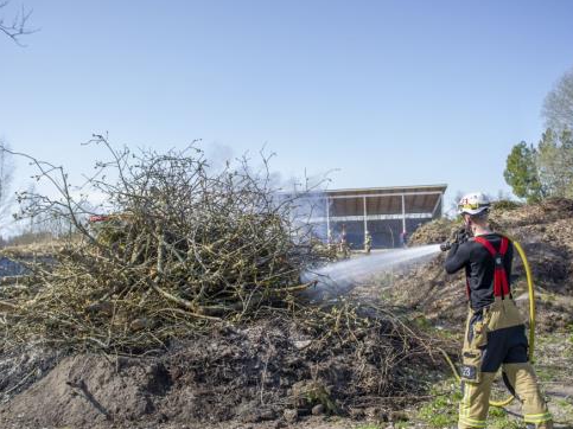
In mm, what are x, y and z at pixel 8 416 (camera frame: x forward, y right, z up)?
(4668, -2687, -1960)

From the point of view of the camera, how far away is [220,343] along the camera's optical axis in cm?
508

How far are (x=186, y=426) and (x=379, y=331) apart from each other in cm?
241

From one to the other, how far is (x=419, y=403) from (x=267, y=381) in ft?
4.80

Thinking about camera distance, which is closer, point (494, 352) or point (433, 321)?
point (494, 352)

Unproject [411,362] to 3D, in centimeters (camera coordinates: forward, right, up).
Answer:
(570, 139, -166)

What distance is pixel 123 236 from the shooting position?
249 inches

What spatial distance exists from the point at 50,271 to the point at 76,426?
2740mm

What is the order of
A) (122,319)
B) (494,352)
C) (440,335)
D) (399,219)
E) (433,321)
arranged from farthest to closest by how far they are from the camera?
(399,219) → (433,321) → (440,335) → (122,319) → (494,352)

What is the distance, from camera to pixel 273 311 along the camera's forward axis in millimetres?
5719

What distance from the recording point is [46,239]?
756cm

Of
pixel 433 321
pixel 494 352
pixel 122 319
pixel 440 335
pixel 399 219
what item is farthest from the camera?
pixel 399 219

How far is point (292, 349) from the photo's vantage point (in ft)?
16.9

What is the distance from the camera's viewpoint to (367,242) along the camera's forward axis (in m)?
14.6

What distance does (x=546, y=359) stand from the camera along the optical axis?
6.62 meters

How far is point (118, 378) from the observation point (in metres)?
4.76

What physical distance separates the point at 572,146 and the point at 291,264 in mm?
25536

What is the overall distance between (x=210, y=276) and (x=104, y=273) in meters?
1.28

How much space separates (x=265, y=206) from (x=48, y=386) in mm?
3294

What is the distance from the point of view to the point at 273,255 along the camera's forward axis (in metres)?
6.08

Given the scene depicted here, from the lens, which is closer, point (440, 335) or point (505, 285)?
point (505, 285)

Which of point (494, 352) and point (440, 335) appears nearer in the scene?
point (494, 352)

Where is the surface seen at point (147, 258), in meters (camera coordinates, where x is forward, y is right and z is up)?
(5.87, -1.66, -0.53)
